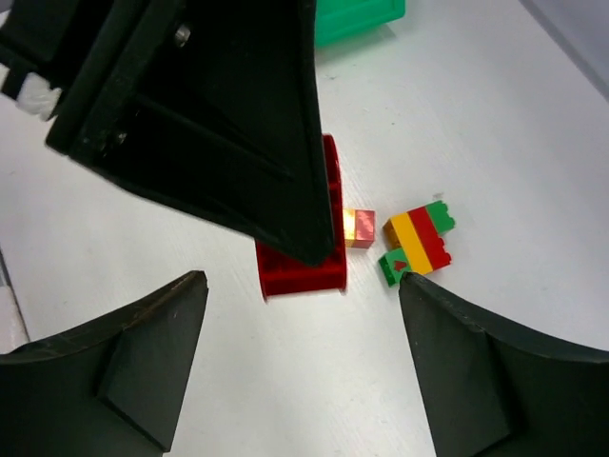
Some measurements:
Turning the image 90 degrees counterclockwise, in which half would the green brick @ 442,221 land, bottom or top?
top
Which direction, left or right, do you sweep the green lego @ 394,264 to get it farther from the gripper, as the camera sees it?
right
